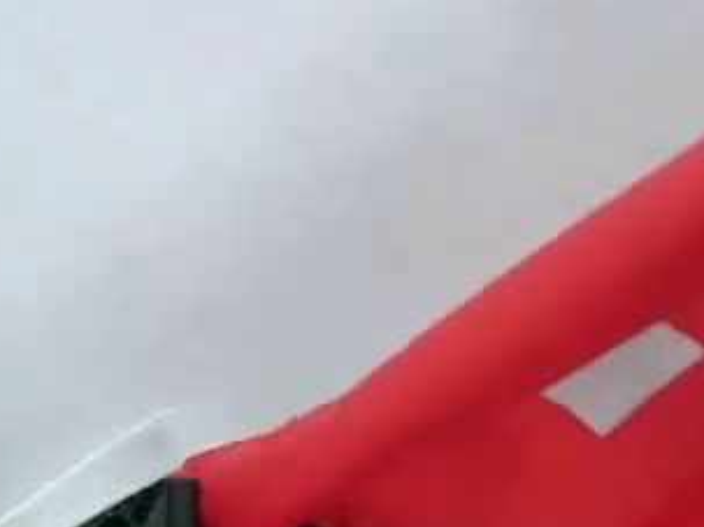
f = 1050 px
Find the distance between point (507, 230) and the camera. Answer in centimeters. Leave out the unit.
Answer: 26
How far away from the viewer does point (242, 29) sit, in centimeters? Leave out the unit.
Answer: 29
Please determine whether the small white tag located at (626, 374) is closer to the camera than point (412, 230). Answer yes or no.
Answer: Yes
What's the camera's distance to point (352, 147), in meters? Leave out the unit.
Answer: 0.28
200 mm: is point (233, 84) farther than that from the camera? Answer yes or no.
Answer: Yes
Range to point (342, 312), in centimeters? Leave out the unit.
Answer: 27
